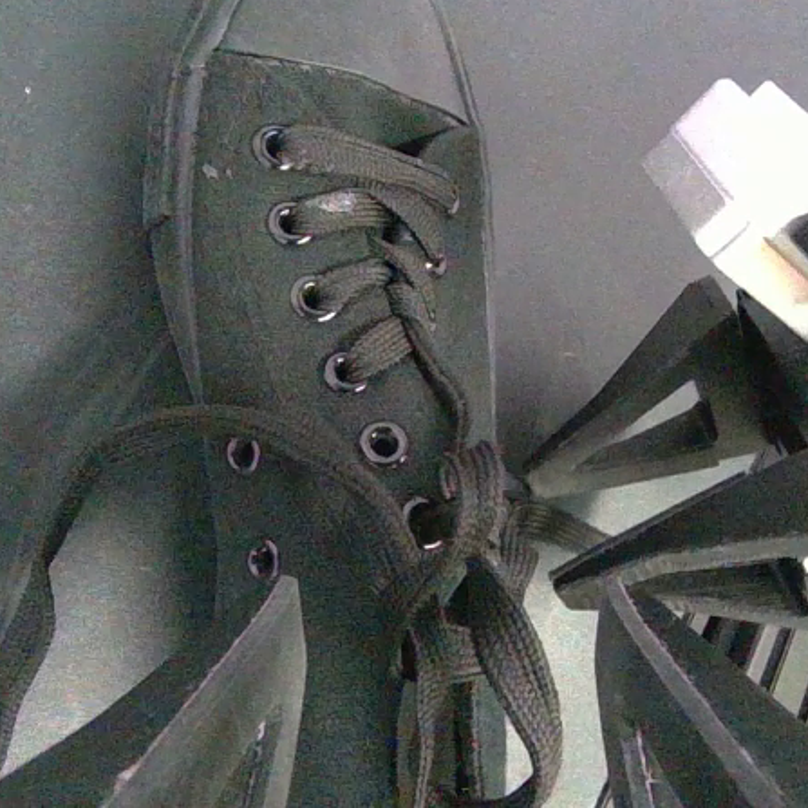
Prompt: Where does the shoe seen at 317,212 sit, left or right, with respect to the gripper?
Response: left

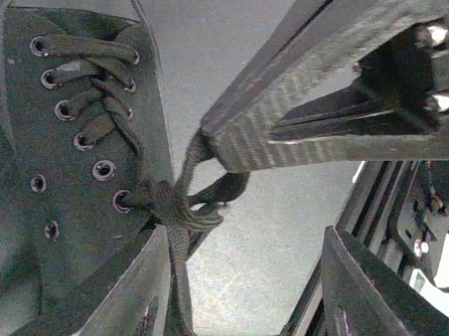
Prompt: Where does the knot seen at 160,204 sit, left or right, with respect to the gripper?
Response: left

